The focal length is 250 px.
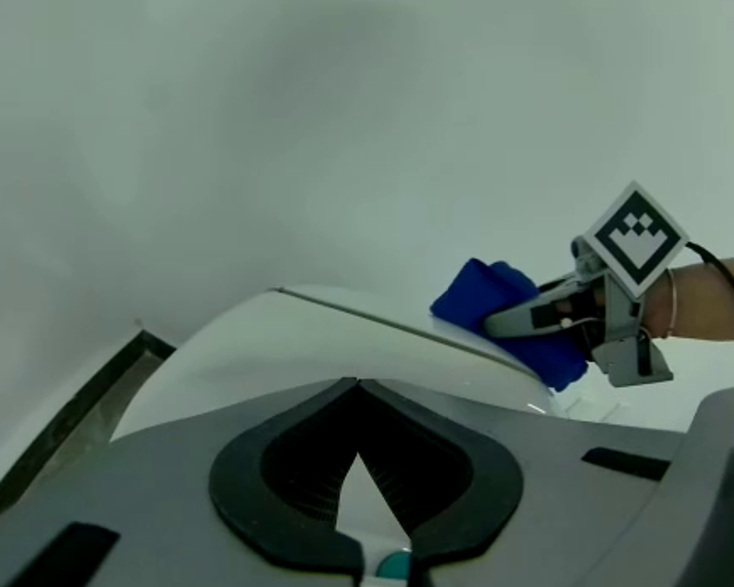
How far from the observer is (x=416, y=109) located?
1.065 feet

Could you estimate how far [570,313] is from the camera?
0.630 feet

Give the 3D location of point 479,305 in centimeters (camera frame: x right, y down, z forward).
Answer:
(11.2, 1.3, 24.7)

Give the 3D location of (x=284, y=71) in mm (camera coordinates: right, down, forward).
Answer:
(-125, -344, 295)

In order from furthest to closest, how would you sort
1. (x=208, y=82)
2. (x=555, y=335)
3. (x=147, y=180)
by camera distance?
(x=147, y=180), (x=208, y=82), (x=555, y=335)

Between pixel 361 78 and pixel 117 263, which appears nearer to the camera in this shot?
pixel 361 78

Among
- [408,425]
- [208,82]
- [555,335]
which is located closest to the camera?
[408,425]

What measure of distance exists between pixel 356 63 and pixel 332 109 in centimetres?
8.1

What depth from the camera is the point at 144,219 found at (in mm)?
431

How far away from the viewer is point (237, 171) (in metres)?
0.38

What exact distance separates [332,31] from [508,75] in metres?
0.28

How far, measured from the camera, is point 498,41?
0.841 feet

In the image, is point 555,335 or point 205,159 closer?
point 555,335

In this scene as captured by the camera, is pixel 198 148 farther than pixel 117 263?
No

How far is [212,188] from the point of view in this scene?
0.40 metres

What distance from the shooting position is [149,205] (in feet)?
1.36

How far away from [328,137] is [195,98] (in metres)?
0.26

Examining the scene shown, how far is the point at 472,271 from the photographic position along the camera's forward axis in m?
0.25

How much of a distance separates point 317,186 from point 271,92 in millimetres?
177

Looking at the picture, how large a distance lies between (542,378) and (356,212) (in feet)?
1.16

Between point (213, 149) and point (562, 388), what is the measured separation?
603mm

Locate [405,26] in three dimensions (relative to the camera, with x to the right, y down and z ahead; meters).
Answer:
(0.066, -0.391, 0.255)

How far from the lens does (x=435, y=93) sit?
12.23 inches
